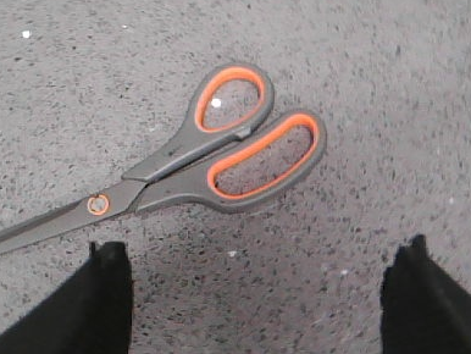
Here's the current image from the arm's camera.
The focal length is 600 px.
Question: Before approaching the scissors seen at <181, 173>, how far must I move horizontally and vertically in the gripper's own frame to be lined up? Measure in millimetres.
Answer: The alignment correction needed for the scissors seen at <181, 173> in gripper coordinates is 38 mm left and 62 mm down.

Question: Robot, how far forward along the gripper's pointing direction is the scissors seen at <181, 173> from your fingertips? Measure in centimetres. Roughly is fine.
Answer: Depth-wise, along the approach, the scissors seen at <181, 173> lies in front of the fingers by 18 cm.

